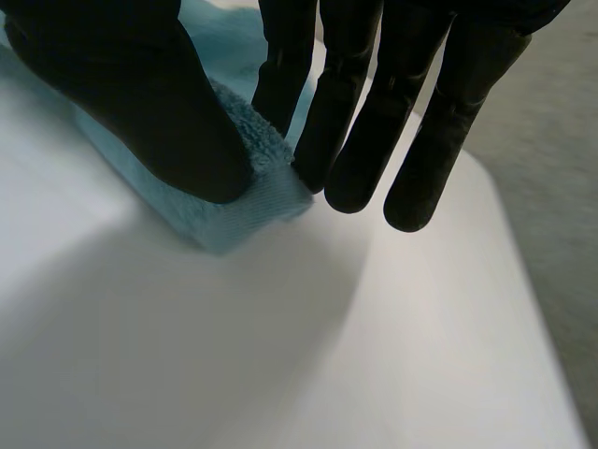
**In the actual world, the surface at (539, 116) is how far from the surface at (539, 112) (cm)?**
about 0.6 cm

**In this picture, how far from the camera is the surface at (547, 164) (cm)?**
about 57.2 cm

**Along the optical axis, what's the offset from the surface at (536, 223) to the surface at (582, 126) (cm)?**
about -8.4 cm

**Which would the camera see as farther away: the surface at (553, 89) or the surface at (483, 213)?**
the surface at (553, 89)

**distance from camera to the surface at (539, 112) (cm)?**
about 54.4 cm

